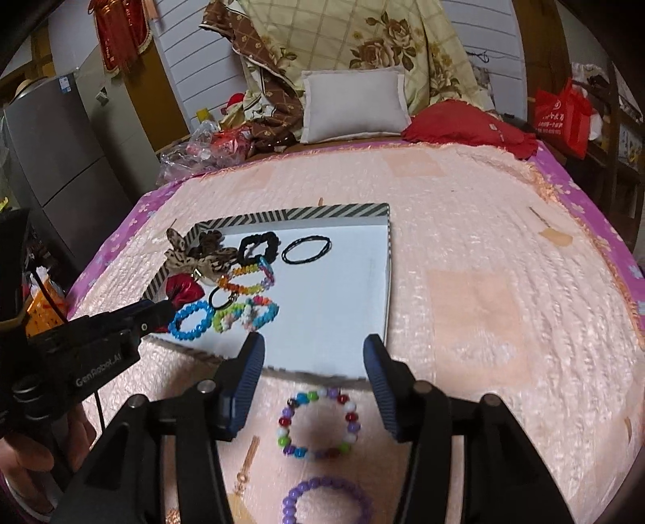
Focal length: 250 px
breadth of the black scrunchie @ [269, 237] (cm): 6
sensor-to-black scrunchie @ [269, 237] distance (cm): 34
